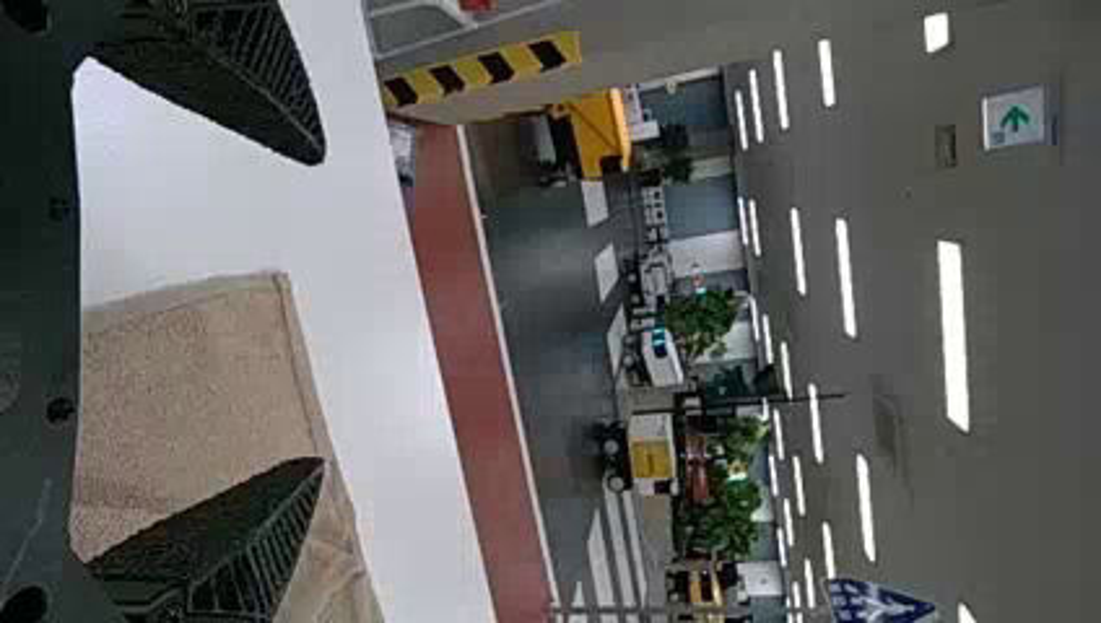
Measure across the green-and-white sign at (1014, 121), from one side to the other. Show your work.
Physical size ~ 22.6 cm
Opposite edges: (1010, 94), (1019, 145)
Size in the image = sqrt((1019 - 1010)**2 + (145 - 94)**2) = 52 px
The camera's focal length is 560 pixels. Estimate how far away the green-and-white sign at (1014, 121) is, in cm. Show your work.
Distance = focal length * physical size / size in the image = 560 * 22.6 / 52 = 243.4 cm
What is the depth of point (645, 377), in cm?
755.8
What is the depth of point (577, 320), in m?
5.36
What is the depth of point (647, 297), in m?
9.55
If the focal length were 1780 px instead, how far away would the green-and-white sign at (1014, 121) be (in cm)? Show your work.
Distance = focal length * physical size / size in the image = 1780 * 22.6 / 52 = 773.6 cm
